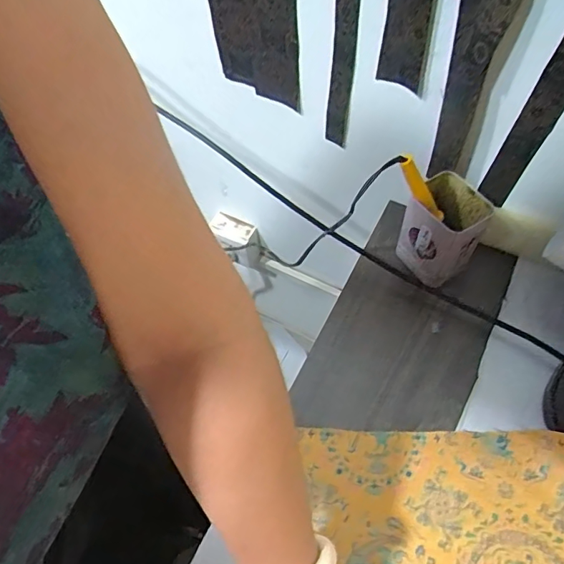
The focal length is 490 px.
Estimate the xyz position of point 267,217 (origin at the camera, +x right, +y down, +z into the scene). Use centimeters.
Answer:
(-1.8, -7.7, 59.2)

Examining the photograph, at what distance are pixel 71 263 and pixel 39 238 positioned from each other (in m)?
0.018

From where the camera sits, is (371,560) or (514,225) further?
(514,225)

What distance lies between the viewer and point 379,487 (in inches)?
19.16

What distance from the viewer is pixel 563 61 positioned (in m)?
0.429

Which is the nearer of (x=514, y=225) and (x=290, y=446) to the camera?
(x=290, y=446)

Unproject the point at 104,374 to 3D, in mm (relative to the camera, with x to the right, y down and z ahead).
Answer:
(-85, 44, 236)

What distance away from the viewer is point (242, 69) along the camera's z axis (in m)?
0.583

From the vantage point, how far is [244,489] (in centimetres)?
27.7

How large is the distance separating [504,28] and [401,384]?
0.350 meters

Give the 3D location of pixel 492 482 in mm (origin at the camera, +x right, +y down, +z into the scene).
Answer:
(206, 197, 484)

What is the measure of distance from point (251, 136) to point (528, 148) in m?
0.345

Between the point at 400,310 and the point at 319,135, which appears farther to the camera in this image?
the point at 319,135

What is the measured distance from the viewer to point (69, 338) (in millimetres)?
199

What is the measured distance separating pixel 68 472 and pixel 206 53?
0.509 meters

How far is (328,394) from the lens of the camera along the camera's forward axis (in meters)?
0.531

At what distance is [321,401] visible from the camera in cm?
52.7

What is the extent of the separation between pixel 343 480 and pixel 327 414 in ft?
0.220

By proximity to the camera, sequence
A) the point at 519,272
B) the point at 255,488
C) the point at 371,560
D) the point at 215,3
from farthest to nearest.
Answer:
the point at 519,272, the point at 215,3, the point at 371,560, the point at 255,488

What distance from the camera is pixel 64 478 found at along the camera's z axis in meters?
0.247

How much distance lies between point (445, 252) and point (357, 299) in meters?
0.107

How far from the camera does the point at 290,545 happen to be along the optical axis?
0.307 meters

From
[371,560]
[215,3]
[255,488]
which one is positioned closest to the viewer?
[255,488]
